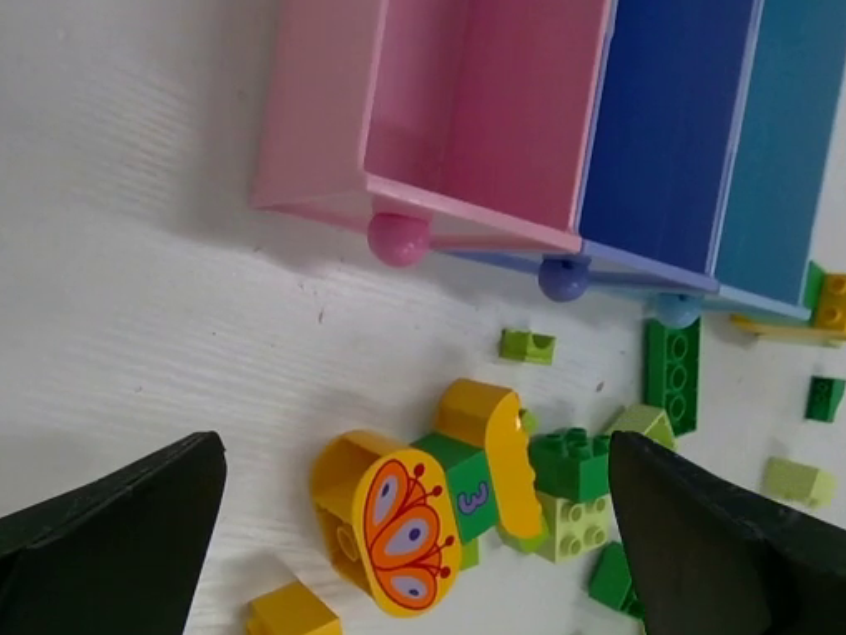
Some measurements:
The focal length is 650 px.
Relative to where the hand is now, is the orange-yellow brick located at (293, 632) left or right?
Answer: Left.
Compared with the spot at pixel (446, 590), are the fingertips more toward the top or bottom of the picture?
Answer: Top.
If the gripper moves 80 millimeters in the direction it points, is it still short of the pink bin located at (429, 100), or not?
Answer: Yes.
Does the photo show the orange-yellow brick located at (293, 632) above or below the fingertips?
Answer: Below.
